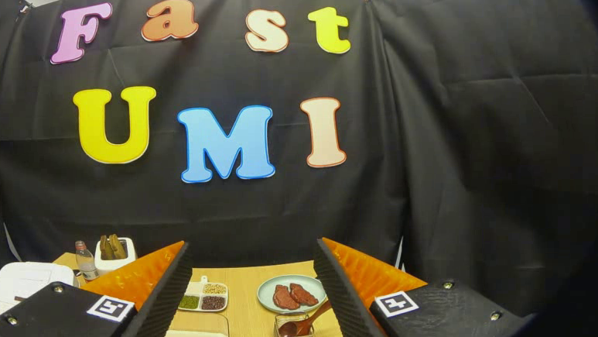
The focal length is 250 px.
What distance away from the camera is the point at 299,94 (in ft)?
3.213

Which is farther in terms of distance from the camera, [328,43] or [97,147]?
[328,43]

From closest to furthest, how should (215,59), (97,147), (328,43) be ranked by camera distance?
1. (97,147)
2. (215,59)
3. (328,43)

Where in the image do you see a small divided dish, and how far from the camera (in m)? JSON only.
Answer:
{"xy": [203, 296], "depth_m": 0.610}

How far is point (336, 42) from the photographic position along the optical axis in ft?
3.459

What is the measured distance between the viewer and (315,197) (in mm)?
1001

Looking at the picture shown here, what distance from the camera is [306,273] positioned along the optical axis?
797mm

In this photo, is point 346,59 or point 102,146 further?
point 346,59

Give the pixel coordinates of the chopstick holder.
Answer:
[292,335]

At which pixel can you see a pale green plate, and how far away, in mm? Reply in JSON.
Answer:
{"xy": [274, 293], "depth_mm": 668}

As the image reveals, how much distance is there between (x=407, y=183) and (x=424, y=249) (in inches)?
13.46

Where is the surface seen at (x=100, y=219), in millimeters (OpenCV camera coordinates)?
(-717, 248, 692)

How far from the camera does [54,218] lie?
60.1cm

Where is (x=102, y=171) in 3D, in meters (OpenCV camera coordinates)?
(-0.694, 0.035, 0.690)

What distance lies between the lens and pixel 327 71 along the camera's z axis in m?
1.027

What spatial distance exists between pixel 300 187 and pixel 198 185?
1.283 feet

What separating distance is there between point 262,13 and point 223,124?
630mm

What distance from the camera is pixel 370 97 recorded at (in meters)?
1.091

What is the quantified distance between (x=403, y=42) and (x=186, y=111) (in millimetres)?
1070

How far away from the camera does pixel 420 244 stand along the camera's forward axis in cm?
92.6
